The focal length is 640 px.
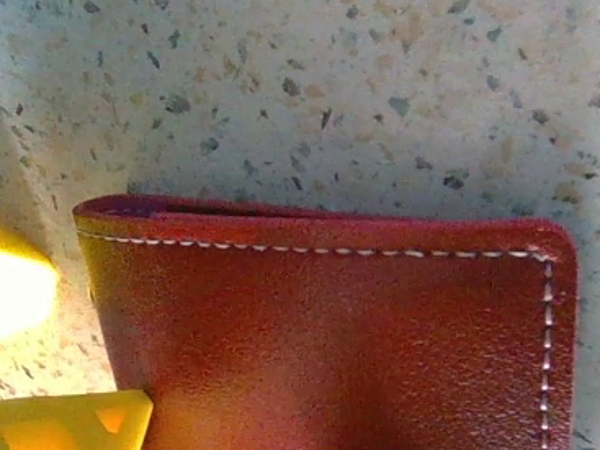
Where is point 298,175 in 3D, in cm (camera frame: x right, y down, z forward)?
(0.0, -0.7, 9.8)

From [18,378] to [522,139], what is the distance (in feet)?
0.412

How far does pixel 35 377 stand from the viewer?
0.482ft

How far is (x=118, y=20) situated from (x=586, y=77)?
7.0 centimetres

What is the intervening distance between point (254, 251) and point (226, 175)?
0.021 m

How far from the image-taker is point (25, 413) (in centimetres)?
8.9

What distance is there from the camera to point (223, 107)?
0.101 m

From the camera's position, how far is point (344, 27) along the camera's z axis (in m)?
0.088

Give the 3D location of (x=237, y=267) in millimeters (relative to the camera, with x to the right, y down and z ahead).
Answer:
(-9, 6, 90)

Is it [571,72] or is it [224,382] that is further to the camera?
[224,382]

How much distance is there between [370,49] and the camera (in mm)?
87

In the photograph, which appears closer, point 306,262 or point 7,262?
point 306,262

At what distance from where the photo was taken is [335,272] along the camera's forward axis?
0.271 feet

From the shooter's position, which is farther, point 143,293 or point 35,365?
point 35,365

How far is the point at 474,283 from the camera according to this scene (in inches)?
2.95

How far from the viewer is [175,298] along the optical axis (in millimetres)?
97

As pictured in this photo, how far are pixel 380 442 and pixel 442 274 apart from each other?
2.8 centimetres

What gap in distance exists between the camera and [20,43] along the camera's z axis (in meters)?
0.115

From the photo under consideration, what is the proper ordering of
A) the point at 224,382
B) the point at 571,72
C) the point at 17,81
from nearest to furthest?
the point at 571,72
the point at 224,382
the point at 17,81

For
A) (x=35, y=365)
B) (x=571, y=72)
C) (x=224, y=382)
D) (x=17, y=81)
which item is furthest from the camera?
(x=35, y=365)

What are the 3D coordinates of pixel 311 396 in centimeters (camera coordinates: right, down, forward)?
(0.2, 2.5, 9.1)
